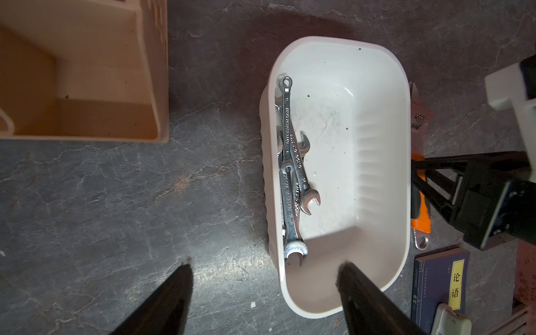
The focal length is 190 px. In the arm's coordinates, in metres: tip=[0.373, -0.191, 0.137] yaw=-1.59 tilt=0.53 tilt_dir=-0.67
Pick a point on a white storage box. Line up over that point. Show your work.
White storage box: pixel (348, 145)
Where the gripper would land: (228, 208)
Offset right in the picture ≈ 0.164 m
Offset up in the picture ≈ 0.068 m
Picture right, in the arm's axes = (cos(yaw), sin(yaw)) = (cos(-1.59), sin(-1.59)) = (-0.019, -1.000)
Picture up, in the arm's axes = (-sin(yaw), cos(yaw)) = (1.000, -0.019)
Move = offset right * picture right + offset up * picture up = 0.164 * (-0.019, -1.000) + 0.068 * (1.000, -0.019) = (0.065, -0.165) m
Goal = tip + move = (0.373, -0.191) + (0.065, -0.165) = (0.438, -0.356) m
Length of the move = sqrt(0.065^2 + (-0.165)^2) = 0.177 m
Lined up before the move (within 0.02 m)? 0.177 >= 0.02, so no
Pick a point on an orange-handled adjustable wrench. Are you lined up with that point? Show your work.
Orange-handled adjustable wrench: pixel (419, 223)
Where the gripper would land: (228, 208)
Offset right in the picture ≈ 0.250 m
Offset up in the picture ≈ -0.032 m
Picture right, in the arm's axes = (cos(yaw), sin(yaw)) = (cos(-1.59), sin(-1.59)) = (-0.019, -1.000)
Picture up, in the arm's axes = (-sin(yaw), cos(yaw)) = (1.000, -0.019)
Move = offset right * picture right + offset up * picture up = 0.250 * (-0.019, -1.000) + (-0.032) * (1.000, -0.019) = (-0.037, -0.249) m
Goal = tip + move = (0.373, -0.191) + (-0.037, -0.249) = (0.336, -0.440) m
Length of the move = sqrt((-0.037)^2 + (-0.249)^2) = 0.252 m
Lined up (within 0.02 m)? 0.252 >= 0.02, so no
